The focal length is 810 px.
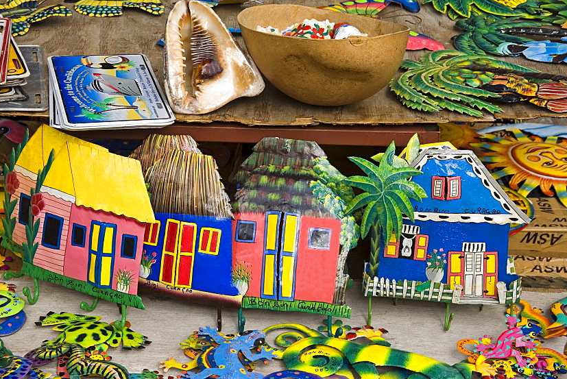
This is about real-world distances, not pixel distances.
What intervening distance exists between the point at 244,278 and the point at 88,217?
1.58 feet

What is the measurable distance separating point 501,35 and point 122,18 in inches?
52.4

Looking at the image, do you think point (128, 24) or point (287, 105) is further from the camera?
point (128, 24)

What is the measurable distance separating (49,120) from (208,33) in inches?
21.4

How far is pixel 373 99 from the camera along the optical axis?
2.43m

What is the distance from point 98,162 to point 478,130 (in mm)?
1567

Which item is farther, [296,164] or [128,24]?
[128,24]

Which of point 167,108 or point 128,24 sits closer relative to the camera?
point 167,108

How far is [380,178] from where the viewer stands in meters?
2.24

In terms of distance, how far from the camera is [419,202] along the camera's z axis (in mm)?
2313

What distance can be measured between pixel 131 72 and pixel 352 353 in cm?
107

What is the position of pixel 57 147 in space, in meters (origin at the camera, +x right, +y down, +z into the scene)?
(-0.65, -0.12, 2.33)

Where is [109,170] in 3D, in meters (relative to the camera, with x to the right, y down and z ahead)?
(-0.50, -0.05, 2.31)

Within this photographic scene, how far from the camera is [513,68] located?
2557mm

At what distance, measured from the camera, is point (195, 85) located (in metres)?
2.36

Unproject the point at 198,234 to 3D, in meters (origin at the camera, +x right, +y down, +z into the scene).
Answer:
(-0.24, 0.13, 2.31)

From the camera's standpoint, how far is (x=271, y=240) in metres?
2.30

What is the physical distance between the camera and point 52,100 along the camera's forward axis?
232 cm

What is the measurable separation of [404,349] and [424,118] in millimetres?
659

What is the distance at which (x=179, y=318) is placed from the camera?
7.81 ft

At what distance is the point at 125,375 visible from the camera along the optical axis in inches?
83.0
